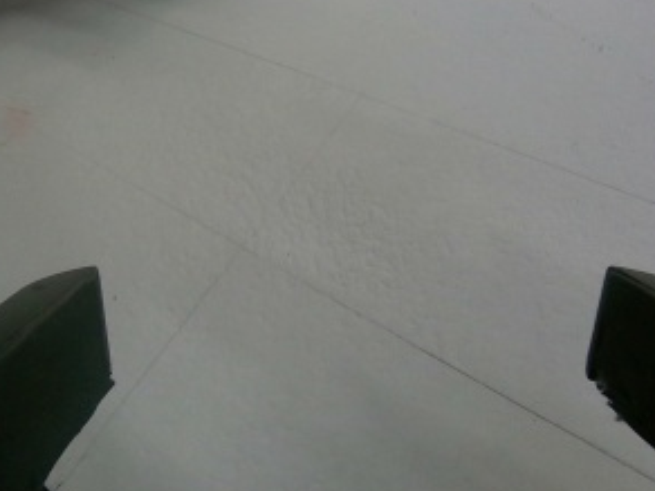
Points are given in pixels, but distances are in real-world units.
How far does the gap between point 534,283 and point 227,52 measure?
187 millimetres

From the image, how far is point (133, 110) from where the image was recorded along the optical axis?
0.793 feet

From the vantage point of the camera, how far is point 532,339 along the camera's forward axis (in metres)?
0.169

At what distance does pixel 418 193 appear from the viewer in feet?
0.657

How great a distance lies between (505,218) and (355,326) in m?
0.072

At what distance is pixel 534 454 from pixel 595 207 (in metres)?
0.095

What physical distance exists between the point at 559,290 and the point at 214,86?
7.14 inches

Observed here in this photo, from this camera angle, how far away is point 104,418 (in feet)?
0.559

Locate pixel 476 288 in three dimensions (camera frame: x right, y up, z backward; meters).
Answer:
(0.054, -0.015, -0.179)

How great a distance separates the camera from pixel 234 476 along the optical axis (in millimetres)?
158

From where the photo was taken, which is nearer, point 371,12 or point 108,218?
point 108,218

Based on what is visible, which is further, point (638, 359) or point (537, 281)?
point (537, 281)

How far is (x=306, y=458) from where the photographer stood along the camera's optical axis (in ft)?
0.519

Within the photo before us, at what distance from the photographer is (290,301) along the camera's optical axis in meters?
0.184

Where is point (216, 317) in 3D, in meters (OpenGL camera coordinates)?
(-0.043, -0.028, -0.185)

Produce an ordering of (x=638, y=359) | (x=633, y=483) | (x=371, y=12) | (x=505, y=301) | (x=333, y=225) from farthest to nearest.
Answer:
(x=371, y=12)
(x=333, y=225)
(x=505, y=301)
(x=633, y=483)
(x=638, y=359)

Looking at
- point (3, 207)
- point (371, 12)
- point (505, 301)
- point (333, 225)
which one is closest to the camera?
point (505, 301)

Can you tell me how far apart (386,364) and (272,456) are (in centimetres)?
4.9

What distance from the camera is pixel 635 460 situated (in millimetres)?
149

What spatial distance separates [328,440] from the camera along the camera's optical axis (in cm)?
16.0

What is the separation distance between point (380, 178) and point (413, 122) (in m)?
0.033

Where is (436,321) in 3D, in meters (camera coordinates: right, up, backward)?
(0.038, -0.027, -0.175)

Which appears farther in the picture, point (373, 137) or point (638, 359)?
point (373, 137)
